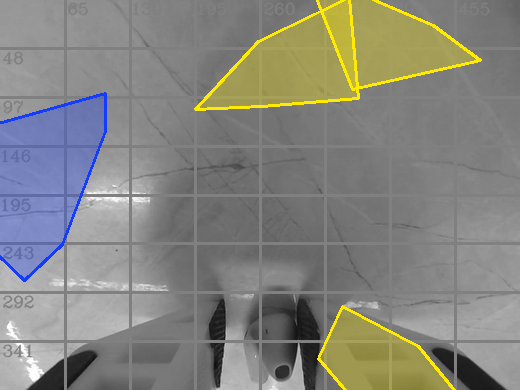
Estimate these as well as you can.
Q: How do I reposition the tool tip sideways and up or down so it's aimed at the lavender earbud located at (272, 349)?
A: 0.1 in to the right and 0.1 in down
